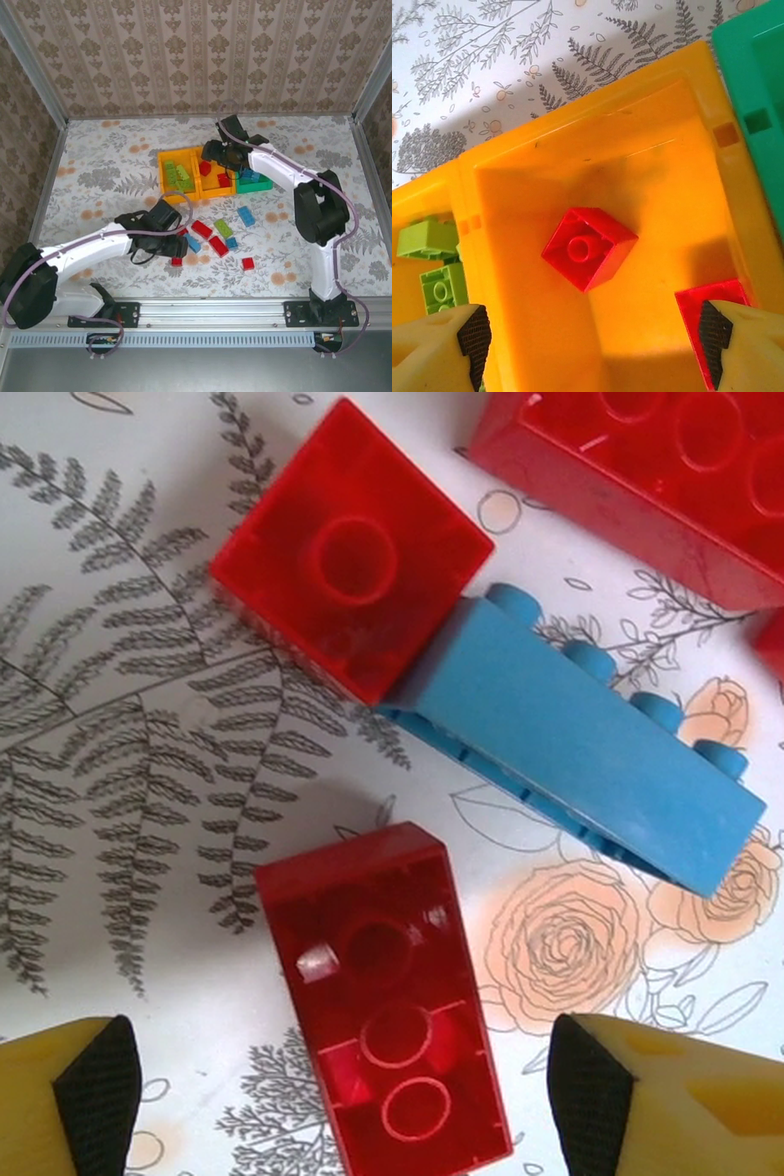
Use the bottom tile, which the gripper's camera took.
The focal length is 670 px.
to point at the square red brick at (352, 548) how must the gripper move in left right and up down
0.001 m right; 0.063 m up
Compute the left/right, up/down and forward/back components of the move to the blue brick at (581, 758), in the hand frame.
0.037 m right; 0.033 m up; 0.026 m forward
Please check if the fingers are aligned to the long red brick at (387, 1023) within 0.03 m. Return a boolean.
true
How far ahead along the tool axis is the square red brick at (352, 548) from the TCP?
0.038 m
